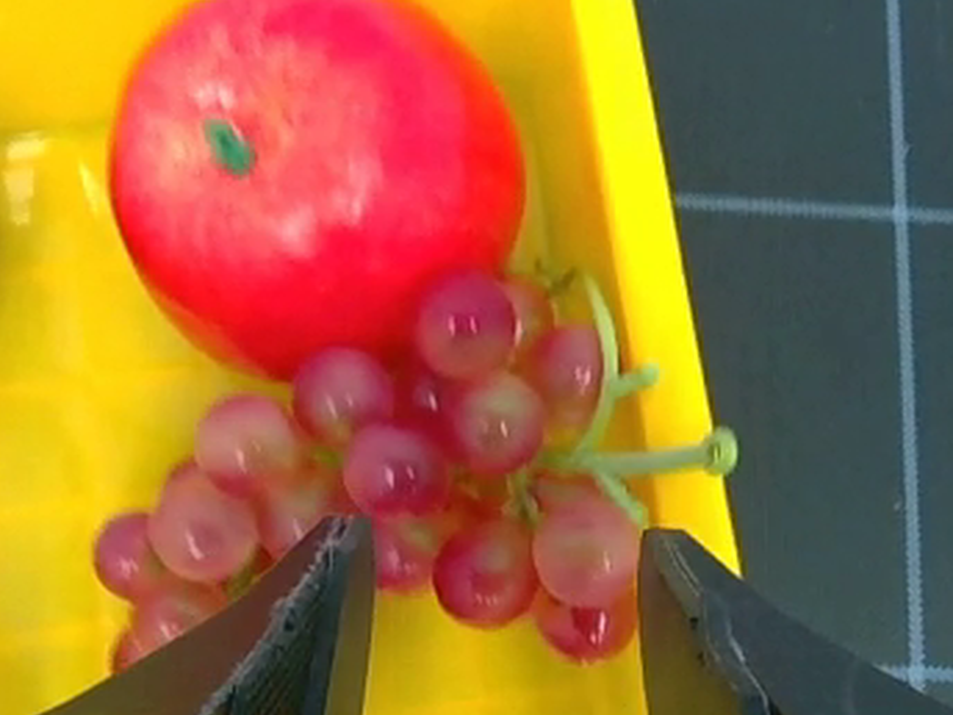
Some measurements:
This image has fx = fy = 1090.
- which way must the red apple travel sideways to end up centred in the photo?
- right
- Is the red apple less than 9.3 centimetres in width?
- yes
